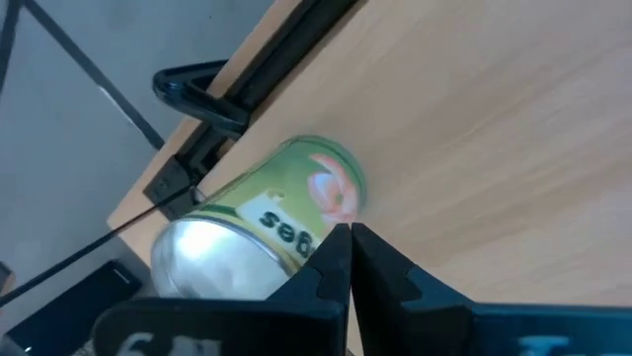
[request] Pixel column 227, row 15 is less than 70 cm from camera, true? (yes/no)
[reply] no
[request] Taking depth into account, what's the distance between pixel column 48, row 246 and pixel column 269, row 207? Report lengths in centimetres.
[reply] 284.7 cm
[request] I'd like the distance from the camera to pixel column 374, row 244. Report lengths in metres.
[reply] 0.086 m
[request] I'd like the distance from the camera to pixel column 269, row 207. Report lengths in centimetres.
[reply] 13.1 cm
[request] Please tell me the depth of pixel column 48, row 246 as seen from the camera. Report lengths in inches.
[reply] 87.5 in
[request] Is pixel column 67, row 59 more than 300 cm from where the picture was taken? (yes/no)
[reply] no
